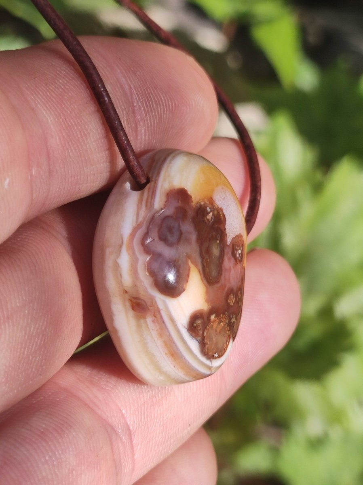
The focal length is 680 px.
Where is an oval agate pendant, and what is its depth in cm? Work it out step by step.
Pixel: (171, 268)
Edge pixels: (167, 384), (174, 152)
Apparent size = sqrt((174 - 167)**2 + (384 - 152)**2) = 232 px
Physical size ~ 3.4 cm
Distance from the camera = focal length * physical size / apparent size = 680 * 3.4 / 232 = 10.0 cm
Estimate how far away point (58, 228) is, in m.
0.108
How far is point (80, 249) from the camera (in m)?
0.109
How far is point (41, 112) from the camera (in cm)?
9.9
